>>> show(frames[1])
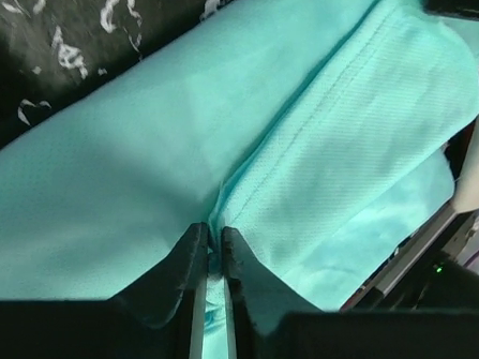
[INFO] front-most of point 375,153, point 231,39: point 231,39
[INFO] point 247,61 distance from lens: 14.1 centimeters
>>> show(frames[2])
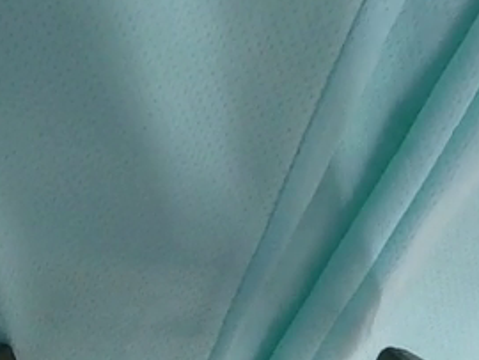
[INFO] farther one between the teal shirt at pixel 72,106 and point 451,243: point 451,243
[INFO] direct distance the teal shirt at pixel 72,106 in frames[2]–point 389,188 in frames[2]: 6.8 centimeters
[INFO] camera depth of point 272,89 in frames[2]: 13.3 centimeters
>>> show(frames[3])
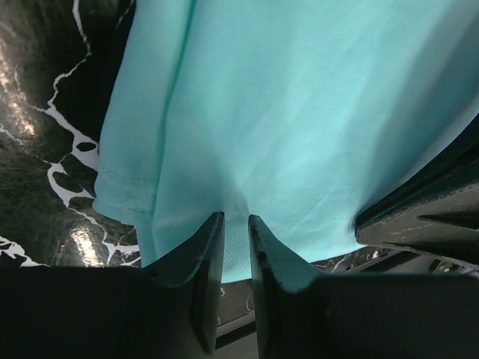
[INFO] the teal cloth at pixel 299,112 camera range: 14.0 centimeters
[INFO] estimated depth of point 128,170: 12.8 centimeters
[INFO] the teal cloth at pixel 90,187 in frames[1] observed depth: 12.2 centimeters
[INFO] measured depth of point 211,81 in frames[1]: 13.5 centimeters
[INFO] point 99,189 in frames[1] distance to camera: 12.4 centimeters
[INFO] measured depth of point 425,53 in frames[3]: 14.7 centimeters
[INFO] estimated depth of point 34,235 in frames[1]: 11.6 centimeters
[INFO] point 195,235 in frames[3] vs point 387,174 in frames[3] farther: point 387,174 in frames[3]
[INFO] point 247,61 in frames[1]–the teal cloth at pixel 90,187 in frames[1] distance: 6.6 centimeters
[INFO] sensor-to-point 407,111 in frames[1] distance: 19.8 centimeters
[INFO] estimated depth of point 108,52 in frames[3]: 11.1 centimeters
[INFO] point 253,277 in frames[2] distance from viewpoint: 15.0 centimeters
